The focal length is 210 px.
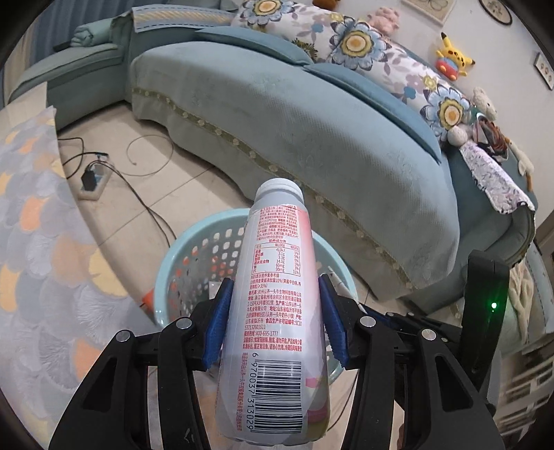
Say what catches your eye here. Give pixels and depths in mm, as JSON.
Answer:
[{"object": "bottle", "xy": [274, 312], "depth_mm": 85}]

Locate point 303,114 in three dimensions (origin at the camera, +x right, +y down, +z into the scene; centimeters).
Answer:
(6.7, -29.6, 49.2)

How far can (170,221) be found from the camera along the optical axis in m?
0.630

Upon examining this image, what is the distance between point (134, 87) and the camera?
0.711m

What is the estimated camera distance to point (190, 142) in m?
0.743

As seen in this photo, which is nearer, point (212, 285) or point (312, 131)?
point (212, 285)

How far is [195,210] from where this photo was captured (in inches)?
27.00

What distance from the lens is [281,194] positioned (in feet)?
0.483

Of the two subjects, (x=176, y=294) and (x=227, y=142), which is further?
(x=227, y=142)

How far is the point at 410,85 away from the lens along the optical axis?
660mm

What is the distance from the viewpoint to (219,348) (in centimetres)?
7.8

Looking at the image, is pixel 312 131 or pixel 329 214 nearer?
pixel 312 131

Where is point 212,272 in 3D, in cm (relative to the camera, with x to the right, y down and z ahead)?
(-12.0, 8.0, 37.6)

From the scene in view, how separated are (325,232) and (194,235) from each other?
51.1 cm

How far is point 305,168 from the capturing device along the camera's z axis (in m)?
0.581

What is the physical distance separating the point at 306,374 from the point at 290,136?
564mm

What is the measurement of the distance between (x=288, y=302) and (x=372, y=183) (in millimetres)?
507

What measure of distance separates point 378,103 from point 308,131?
0.413 meters
